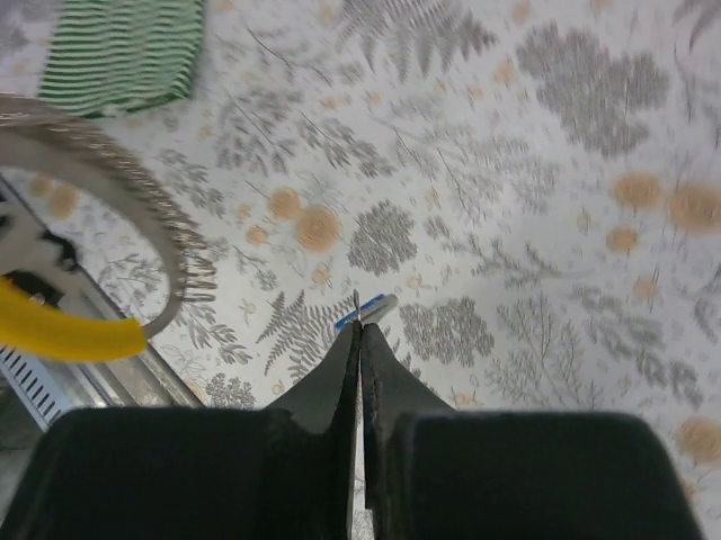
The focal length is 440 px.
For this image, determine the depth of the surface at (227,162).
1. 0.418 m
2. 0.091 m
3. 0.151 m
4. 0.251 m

1

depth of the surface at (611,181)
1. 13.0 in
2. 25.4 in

1

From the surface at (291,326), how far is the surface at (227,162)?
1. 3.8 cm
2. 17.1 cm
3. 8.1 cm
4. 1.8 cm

2

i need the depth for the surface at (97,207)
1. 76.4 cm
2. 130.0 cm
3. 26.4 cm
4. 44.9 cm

4

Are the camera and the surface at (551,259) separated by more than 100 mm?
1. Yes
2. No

1

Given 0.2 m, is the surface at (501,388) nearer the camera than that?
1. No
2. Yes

1

